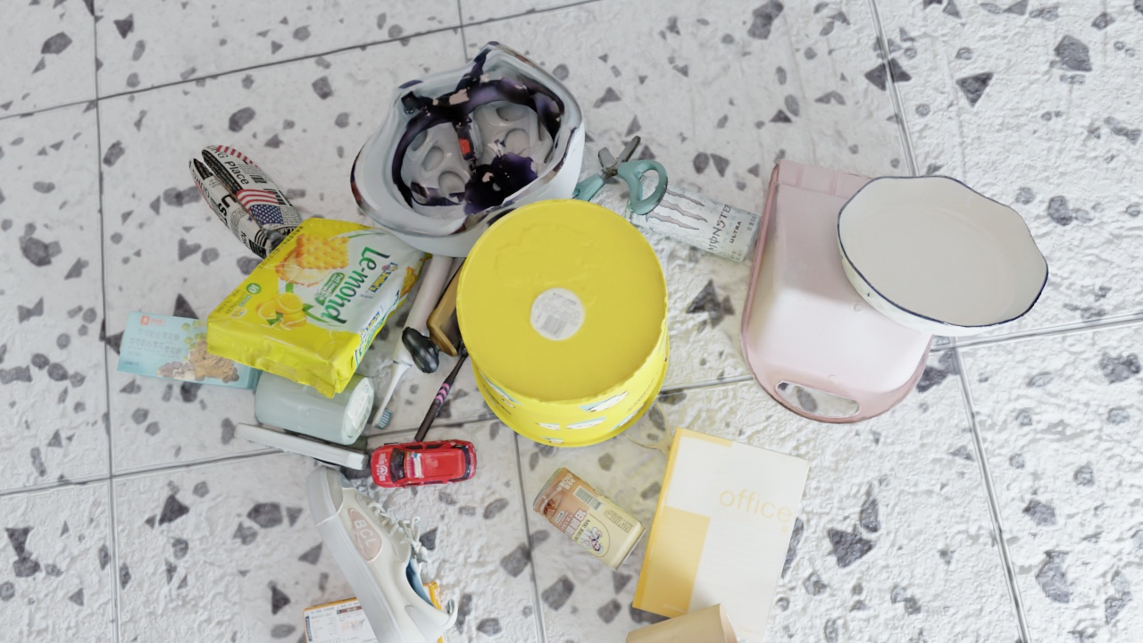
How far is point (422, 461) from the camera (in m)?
0.904
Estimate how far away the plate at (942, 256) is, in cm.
84.1
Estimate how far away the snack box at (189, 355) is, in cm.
98.2
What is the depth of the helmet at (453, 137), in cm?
92.5
